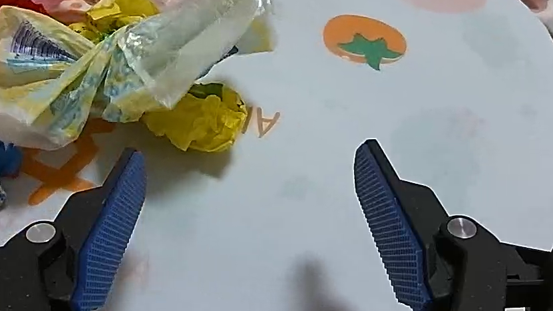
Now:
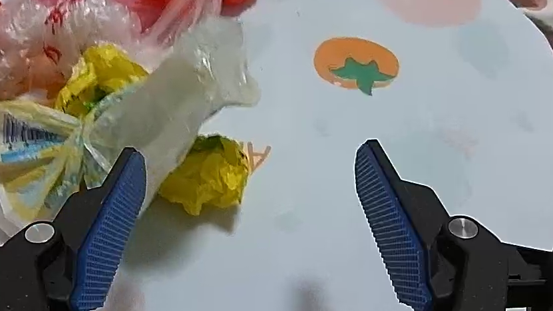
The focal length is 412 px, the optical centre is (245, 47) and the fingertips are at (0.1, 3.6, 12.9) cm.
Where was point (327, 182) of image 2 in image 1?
[332, 153]
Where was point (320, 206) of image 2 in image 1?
[324, 179]
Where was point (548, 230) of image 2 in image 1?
[548, 223]
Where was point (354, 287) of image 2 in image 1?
[356, 269]
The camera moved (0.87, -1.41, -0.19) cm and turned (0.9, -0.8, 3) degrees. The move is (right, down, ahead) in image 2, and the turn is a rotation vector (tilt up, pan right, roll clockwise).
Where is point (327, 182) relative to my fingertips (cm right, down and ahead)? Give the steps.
Match in image 1: (332, 153)
Lens distortion: too large to triangulate
Depth by eye ≈ 18.3 cm
Right of the camera ≈ 3.9 cm
Down from the camera ≈ 6.3 cm
From the fingertips = (right, down, depth) − fingertips = (3.9, 6.3, 18.3) − (0.1, 3.6, 12.9) = (3.8, 2.7, 5.4) cm
Would closing now pinch that exact spot? no
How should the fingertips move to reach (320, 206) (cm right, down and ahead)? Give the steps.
Match in image 1: (324, 179)
Lens distortion: too large to triangulate
Depth by eye ≈ 17.2 cm
Right of the camera ≈ 3.4 cm
Down from the camera ≈ 7.1 cm
From the fingertips = (right, down, depth) − fingertips = (3.4, 7.1, 17.2) − (0.1, 3.6, 12.9) = (3.3, 3.5, 4.3) cm
Would closing now pinch that exact spot? no
